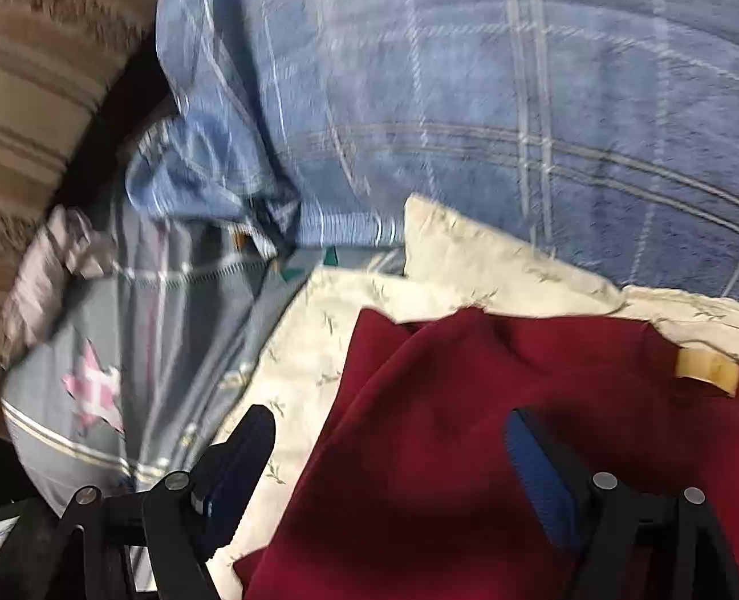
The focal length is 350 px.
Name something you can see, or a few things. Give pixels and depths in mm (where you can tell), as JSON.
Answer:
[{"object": "garment", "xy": [465, 466], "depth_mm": 130}, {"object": "sheet", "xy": [311, 341], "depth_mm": 235}, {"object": "tan label", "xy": [707, 372]}]

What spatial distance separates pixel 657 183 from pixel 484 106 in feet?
0.319

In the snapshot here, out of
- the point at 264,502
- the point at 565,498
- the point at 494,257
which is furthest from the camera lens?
the point at 494,257

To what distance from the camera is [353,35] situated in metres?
0.175

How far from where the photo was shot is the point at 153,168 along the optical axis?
0.320 meters

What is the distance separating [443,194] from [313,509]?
183 mm

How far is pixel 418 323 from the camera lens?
0.678 feet

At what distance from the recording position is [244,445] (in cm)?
8.7

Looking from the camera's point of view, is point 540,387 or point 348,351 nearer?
point 540,387

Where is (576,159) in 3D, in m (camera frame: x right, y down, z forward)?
(0.102, -0.071, 0.143)

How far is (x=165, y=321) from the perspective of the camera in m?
0.300

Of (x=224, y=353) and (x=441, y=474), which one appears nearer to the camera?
(x=441, y=474)

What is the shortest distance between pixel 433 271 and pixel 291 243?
0.540ft

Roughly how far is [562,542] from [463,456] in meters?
0.075

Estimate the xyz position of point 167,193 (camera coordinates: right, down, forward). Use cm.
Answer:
(-21.5, -11.5, 31.7)

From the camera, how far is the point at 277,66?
0.733 ft

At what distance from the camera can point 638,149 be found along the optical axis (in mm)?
118

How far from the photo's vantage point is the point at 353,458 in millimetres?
141
